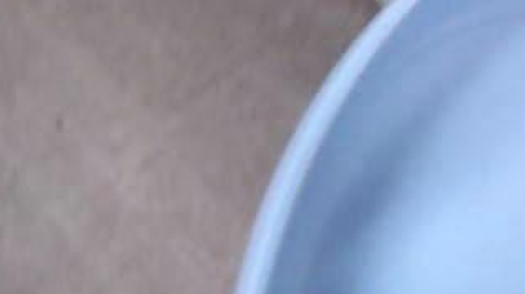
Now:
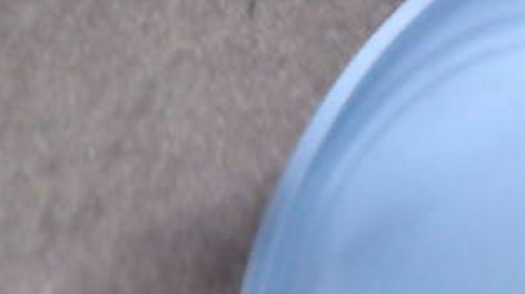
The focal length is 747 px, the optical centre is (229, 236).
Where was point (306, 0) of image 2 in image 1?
[83, 111]
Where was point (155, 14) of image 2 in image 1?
[10, 137]
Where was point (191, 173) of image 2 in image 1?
[39, 205]
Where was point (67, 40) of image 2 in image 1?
out of view
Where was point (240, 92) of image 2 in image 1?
[57, 162]
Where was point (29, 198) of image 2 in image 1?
out of view
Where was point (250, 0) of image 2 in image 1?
[55, 119]
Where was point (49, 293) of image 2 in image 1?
out of view
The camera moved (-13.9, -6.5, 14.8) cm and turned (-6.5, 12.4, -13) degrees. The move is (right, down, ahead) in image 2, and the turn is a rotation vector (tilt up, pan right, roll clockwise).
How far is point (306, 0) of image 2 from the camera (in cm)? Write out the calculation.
Match in image 1: (83, 111)
Lens distortion: small
With the camera's turn undone = (83, 111) rotated by (6.5, -12.4, 13) degrees = (-55, -42)
Parallax in x = -55 - 306 = -361 px
Pixels from centre = -55 - 229 = -284 px
Depth = (focal length * move right - pixels from centre * move ahead) / parallax = (747 * (-13.9) - (-284) * 14.8) / (-361) = (-10383.3 - (-4203.2)) / (-361) = -6180.1 / (-361) = 17.1 cm
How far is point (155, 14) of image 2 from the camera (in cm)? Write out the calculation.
Match in image 1: (10, 137)
Lens distortion: small
With the camera's turn undone = (10, 137) rotated by (6.5, -12.4, 13) degrees = (-145, -37)
Parallax in x = -145 - 155 = -300 px
Pixels from centre = -145 - 229 = -374 px
Depth = (focal length * move right - pixels from centre * move ahead) / parallax = (747 * (-13.9) - (-374) * 14.8) / (-300) = (-10383.3 - (-5535.2)) / (-300) = -4848.1 / (-300) = 16.2 cm
